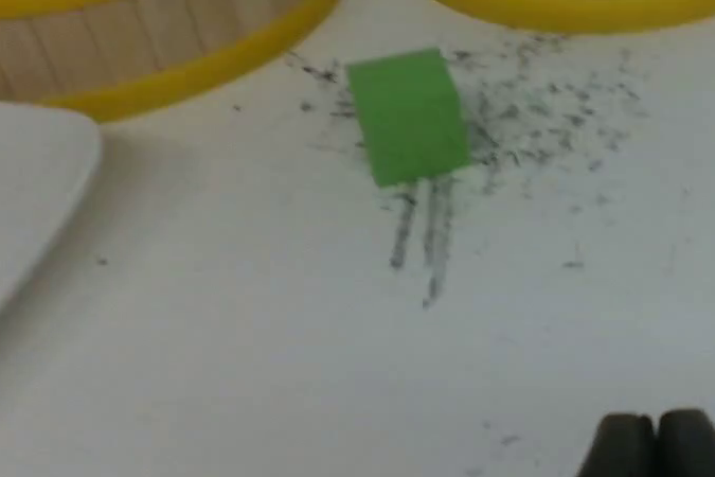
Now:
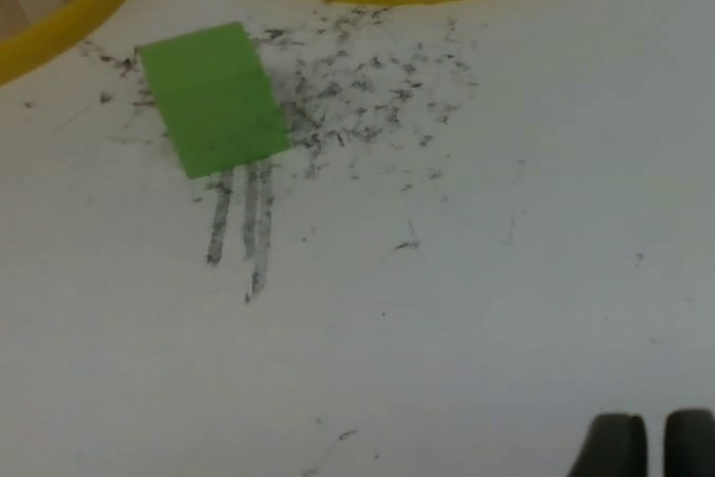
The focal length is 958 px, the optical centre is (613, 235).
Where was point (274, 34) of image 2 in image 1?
[461, 56]
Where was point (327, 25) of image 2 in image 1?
[510, 51]
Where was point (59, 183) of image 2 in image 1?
[264, 182]
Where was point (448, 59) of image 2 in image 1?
[621, 89]
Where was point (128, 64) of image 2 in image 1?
[328, 76]
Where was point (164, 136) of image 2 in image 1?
[358, 145]
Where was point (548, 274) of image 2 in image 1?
[708, 306]
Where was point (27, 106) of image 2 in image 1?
[239, 109]
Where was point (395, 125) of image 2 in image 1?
[567, 149]
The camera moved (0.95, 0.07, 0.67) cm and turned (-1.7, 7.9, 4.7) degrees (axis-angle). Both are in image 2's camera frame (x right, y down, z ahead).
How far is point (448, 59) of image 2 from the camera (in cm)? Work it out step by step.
Match in image 1: (621, 89)
Lens distortion: small
Corrected for the turn = (621, 89) rotated by (1.7, -7.9, -4.7) degrees = (475, 64)
Parallax in x = 475 − 448 = 27 px
Pixels from centre = 475 − 613 = -138 px
Depth = (focal length × move right − pixels from centre × move ahead) / parallax = (958 × 0.95 − (-138) × 0.67) / 27 = (910.1 − (-92.46)) / 27 = 1002.56 / 27 = 37.1 cm
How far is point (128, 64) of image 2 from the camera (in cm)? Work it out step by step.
Match in image 1: (328, 76)
Lens distortion: small
Corrected for the turn = (328, 76) rotated by (1.7, -7.9, -4.7) degrees = (161, 68)
Parallax in x = 161 − 128 = 33 px
Pixels from centre = 161 − 613 = -452 px
Depth = (focal length × move right − pixels from centre × move ahead) / parallax = (958 × 0.95 − (-452) × 0.67) / 33 = (910.1 − (-302.84)) / 33 = 1212.94 / 33 = 36.8 cm
